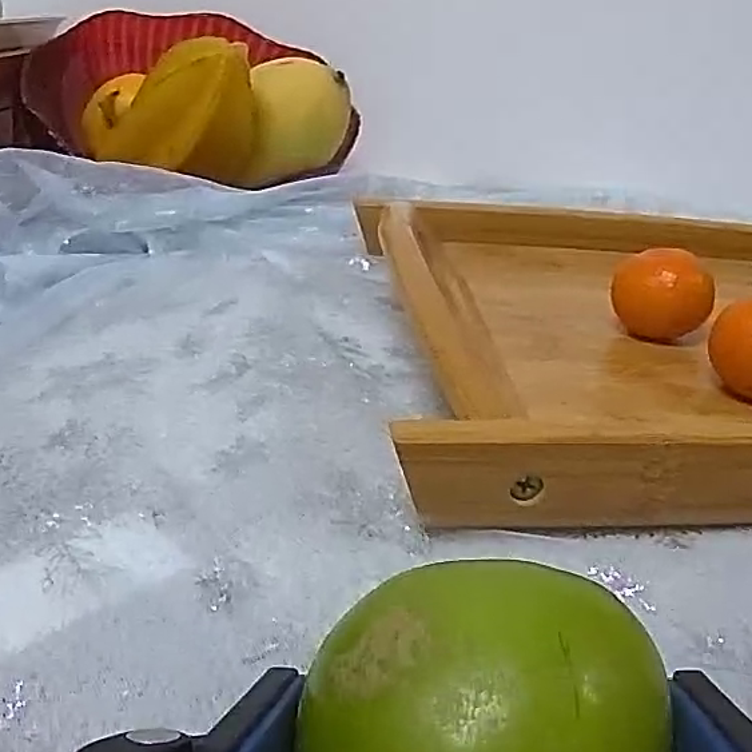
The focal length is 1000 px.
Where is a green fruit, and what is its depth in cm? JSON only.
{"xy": [485, 705], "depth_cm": 12.1}
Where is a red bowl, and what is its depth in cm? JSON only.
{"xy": [122, 43], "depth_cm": 62.9}
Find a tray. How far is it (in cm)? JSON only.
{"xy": [514, 458], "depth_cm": 23.2}
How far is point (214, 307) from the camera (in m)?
0.38
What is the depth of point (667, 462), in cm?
24.0
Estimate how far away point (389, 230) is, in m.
0.34
